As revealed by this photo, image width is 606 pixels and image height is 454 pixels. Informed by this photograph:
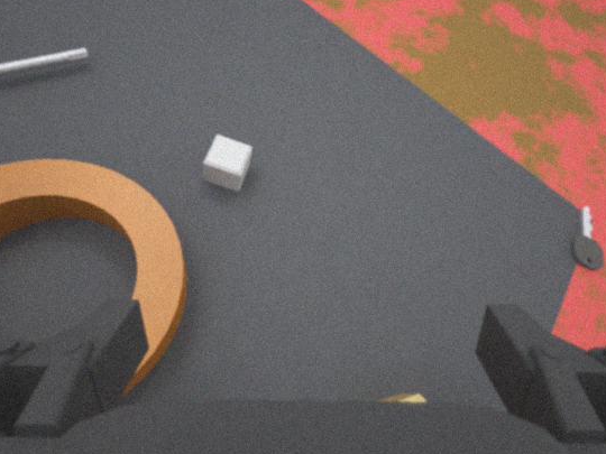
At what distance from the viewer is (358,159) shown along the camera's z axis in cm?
24.3

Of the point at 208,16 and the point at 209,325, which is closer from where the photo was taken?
the point at 209,325

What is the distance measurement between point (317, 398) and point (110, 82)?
0.214 metres

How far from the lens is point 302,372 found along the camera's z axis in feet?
0.602

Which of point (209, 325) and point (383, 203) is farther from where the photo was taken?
point (383, 203)

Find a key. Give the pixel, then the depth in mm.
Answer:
(586, 246), 252 mm

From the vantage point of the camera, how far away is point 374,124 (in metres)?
0.258

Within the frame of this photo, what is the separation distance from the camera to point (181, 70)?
0.241 m

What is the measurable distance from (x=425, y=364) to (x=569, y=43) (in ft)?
1.191

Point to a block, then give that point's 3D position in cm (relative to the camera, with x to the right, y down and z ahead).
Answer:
[227,163], at (-4.0, -3.4, 19.8)

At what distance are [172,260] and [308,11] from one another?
230 millimetres

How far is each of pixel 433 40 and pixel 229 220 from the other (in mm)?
241

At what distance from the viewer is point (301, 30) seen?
0.280m

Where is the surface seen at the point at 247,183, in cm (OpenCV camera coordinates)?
(-3.2, -2.6, 21.9)

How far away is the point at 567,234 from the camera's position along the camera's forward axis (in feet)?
0.843

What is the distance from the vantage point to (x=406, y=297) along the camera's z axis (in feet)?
0.693

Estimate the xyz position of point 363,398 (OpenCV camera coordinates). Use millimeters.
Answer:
(30, 86, 185)

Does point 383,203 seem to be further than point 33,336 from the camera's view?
Yes

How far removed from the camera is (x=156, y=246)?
0.169 metres

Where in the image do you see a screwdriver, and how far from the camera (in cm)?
[18, 66], 20.6 cm
